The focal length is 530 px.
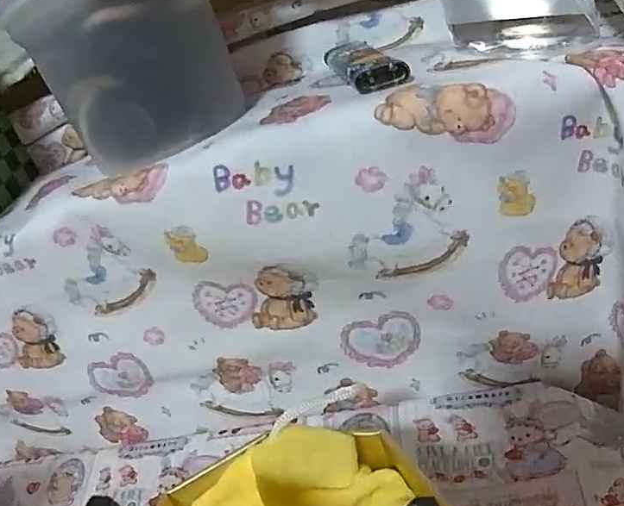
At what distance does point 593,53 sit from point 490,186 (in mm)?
70

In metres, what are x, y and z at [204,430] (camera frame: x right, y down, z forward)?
(-0.058, 0.095, 0.269)

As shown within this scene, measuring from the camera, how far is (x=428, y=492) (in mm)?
155

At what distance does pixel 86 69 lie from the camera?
197 mm

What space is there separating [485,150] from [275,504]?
0.501 ft

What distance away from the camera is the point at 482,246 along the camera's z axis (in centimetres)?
20.1

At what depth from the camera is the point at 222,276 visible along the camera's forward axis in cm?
22.1

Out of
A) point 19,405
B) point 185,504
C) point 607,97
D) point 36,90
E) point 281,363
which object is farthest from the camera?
point 36,90

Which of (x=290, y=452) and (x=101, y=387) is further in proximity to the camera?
(x=101, y=387)

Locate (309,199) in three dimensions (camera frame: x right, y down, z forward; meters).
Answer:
(-0.001, -0.020, 0.196)

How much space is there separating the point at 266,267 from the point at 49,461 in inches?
7.80

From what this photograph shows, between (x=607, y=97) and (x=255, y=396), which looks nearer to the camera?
(x=607, y=97)

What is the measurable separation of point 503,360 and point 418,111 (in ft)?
0.405

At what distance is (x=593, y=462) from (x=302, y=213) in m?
0.160

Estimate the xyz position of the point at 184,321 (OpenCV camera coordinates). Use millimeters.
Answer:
(-58, 30, 235)

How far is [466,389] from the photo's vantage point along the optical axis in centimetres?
24.5

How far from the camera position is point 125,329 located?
0.783ft

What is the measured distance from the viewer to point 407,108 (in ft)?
0.596

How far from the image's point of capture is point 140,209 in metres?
0.203

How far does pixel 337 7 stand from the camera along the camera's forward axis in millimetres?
272

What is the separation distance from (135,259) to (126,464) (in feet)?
0.400

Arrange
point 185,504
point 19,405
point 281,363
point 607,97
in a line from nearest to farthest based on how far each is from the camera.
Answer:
point 607,97, point 185,504, point 281,363, point 19,405

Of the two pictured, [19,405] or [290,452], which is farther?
[19,405]
